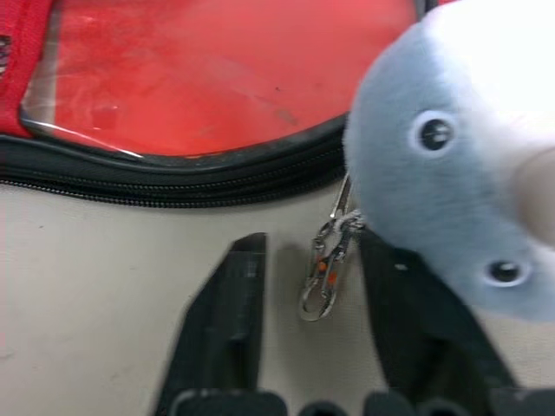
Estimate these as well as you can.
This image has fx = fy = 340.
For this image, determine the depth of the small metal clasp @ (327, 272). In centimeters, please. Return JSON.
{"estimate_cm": 10.8}
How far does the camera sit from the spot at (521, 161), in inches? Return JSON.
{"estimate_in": 2.5}
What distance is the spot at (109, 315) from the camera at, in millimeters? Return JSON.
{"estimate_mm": 105}
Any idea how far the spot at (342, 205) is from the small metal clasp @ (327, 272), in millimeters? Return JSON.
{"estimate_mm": 22}
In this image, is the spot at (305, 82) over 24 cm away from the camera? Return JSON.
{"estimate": false}
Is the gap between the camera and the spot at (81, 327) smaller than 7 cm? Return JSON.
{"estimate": false}
